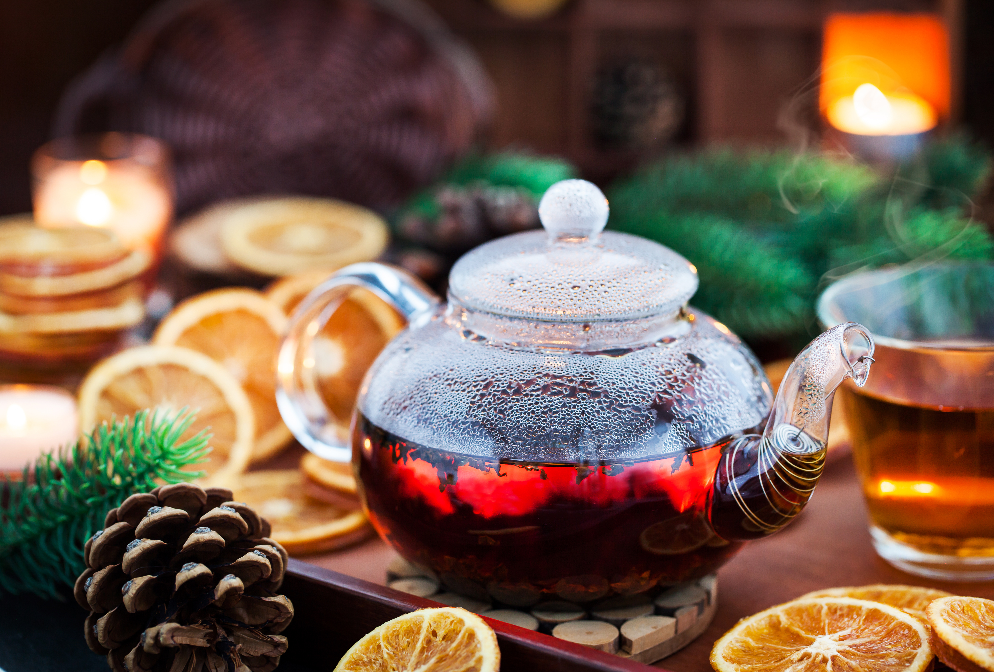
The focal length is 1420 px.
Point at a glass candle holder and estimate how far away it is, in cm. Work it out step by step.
Location: (105, 187)
Opposite edges: (31, 169), (172, 201)
Size in the image = √((172 − 31)² + (201 − 169)²) = 145 px
Actual size ≈ 7.5 cm
Distance from the camera = focal length × actual size / size in the image = 1420 × 7.5 / 145 = 73.4 cm
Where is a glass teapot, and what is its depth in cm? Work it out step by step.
Location: (566, 413)
Opposite edges: (277, 388), (824, 438)
Size in the image = √((824 − 277)² + (438 − 388)²) = 549 px
Actual size ≈ 15.9 cm
Distance from the camera = focal length × actual size / size in the image = 1420 × 15.9 / 549 = 41.1 cm
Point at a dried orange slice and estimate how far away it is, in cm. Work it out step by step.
Location: (175, 393)
Opposite edges: (93, 367), (255, 431)
Size in the image = √((255 − 93)² + (431 − 367)²) = 174 px
Actual size ≈ 6.4 cm
Distance from the camera = focal length × actual size / size in the image = 1420 × 6.4 / 174 = 52.2 cm
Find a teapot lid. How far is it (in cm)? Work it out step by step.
Location: (573, 267)
Opposite edges: (453, 267), (696, 269)
Size in the image = √((696 − 453)² + (269 − 267)²) = 243 px
Actual size ≈ 7.3 cm
Distance from the camera = focal length × actual size / size in the image = 1420 × 7.3 / 243 = 42.7 cm
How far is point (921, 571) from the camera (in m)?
0.461
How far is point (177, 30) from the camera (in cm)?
78.8
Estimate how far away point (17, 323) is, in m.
0.578
